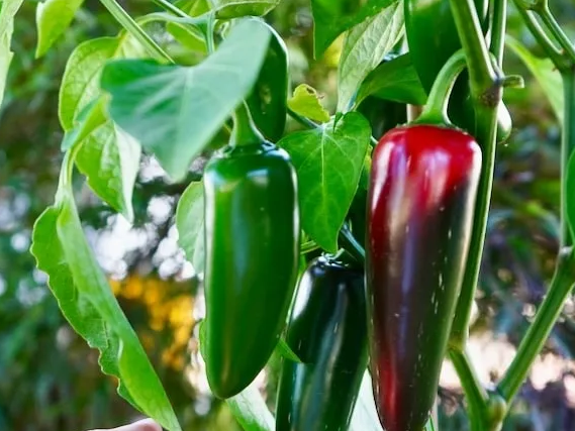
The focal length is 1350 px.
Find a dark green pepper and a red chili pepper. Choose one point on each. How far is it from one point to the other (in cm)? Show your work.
Dark green pepper: at (247, 256), depth ~ 43.6 cm
Red chili pepper: at (416, 263), depth ~ 43.8 cm
Offset across the image ~ 5.5 cm
Depth offset = 43.8 - 43.6 = 0.2 cm
Total distance = sqrt(offset across the image**2 + depth offset**2) = sqrt(5.5**2 + 0.2**2) = 5.5 cm
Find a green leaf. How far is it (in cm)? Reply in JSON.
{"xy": [96, 306], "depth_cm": 41.8}
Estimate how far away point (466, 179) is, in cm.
43.7
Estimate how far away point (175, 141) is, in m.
0.359
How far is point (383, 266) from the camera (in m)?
0.446
